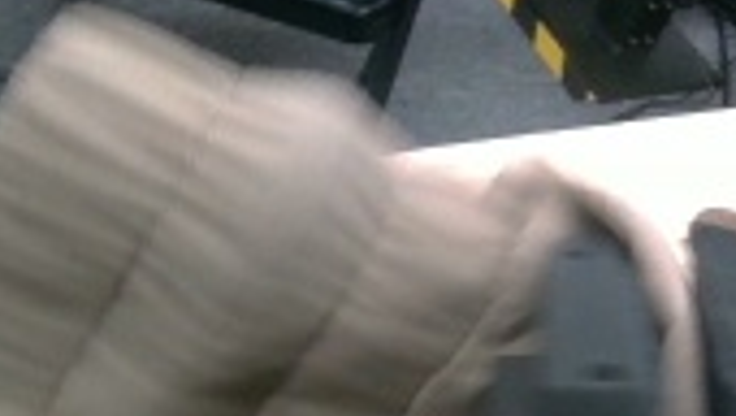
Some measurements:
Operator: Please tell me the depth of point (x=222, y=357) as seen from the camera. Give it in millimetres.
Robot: Looks like 106 millimetres.
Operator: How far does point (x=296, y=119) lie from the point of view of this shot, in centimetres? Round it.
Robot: The camera is 12 centimetres from point (x=296, y=119).
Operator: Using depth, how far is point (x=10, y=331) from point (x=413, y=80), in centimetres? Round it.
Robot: It comes to 140 centimetres.
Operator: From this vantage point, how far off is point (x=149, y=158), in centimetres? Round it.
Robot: Maybe 11 centimetres.
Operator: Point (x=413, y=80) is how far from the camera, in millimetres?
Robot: Roughly 1488 millimetres from the viewpoint.
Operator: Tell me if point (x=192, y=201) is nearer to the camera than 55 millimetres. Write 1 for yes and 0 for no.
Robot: 0
